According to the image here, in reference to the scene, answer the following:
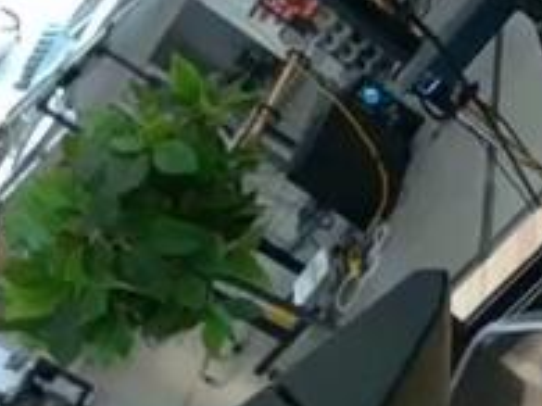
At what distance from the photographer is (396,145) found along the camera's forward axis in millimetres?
5292

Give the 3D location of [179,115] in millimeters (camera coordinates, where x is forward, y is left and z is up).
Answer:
(667, 60, 62)

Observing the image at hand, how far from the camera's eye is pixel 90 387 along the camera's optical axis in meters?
6.41

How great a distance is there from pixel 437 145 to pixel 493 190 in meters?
1.22

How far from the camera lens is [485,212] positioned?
12.408ft

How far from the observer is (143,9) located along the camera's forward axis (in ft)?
17.32

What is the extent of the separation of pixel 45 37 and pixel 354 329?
5262 mm

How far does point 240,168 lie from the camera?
2.228ft

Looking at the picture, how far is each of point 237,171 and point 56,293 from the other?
0.466 ft

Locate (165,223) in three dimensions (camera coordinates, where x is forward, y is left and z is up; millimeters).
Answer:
(639, 65, -13)

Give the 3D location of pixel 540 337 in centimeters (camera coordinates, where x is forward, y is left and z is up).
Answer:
(59.5, -18.2, -9.3)

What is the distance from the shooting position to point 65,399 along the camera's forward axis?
245.82 inches

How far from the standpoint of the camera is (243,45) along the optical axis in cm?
536.1

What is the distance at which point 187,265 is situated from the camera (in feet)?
2.10

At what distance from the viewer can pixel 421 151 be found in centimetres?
530.7
